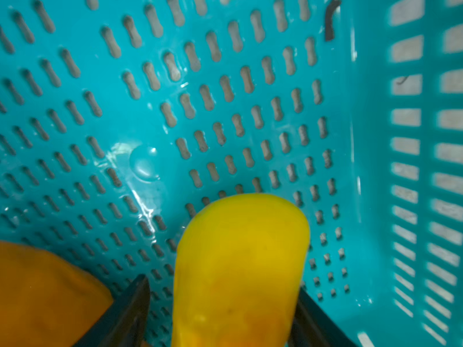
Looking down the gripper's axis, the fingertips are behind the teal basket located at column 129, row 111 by 0.024 m.
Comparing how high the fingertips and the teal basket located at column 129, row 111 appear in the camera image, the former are lower.
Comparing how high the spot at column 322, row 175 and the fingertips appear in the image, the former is higher.
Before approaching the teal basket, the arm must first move 0.039 m to the left and 0.073 m up.
